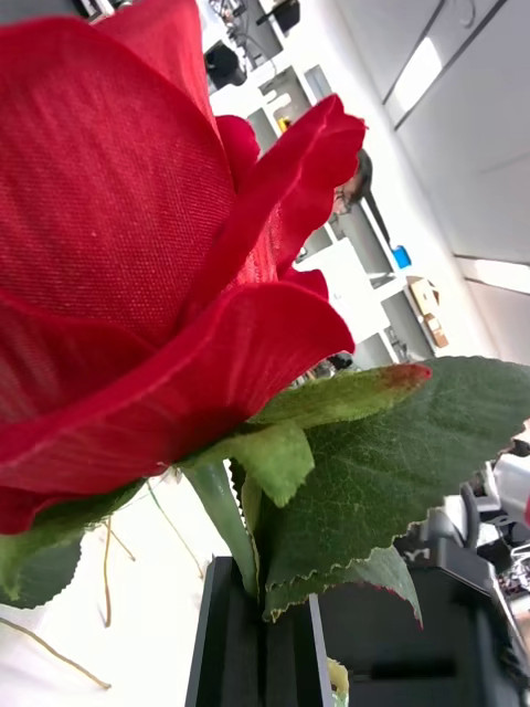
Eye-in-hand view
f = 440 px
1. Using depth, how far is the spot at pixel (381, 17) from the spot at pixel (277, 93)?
1464 mm
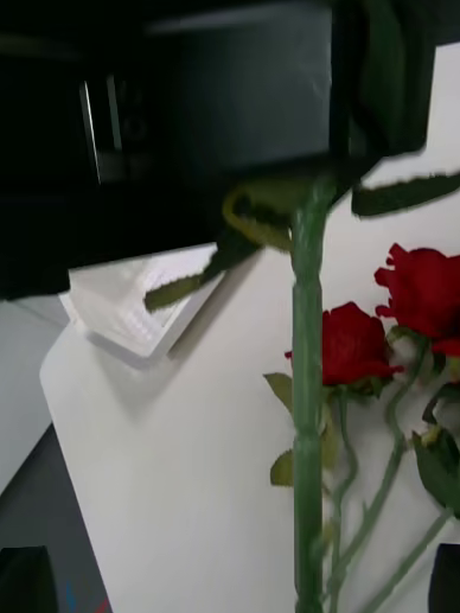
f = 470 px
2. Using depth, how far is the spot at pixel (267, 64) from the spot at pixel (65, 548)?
2232 mm
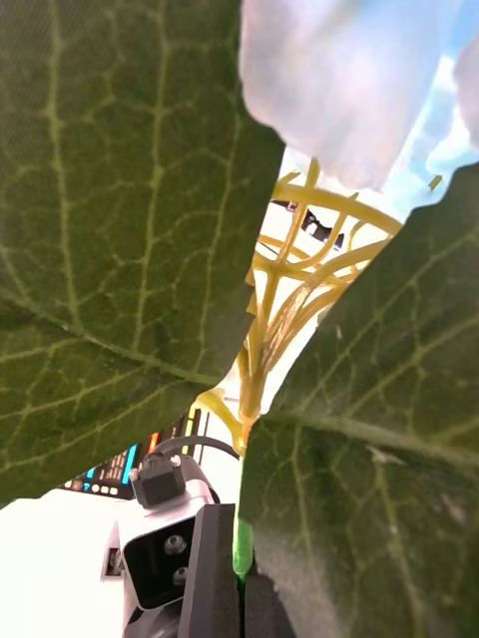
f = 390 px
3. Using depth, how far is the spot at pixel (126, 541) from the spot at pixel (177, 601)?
43 mm
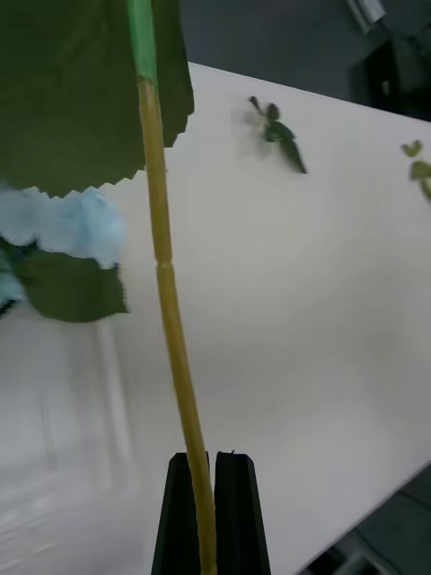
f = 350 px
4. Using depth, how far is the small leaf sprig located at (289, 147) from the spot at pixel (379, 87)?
2055 mm
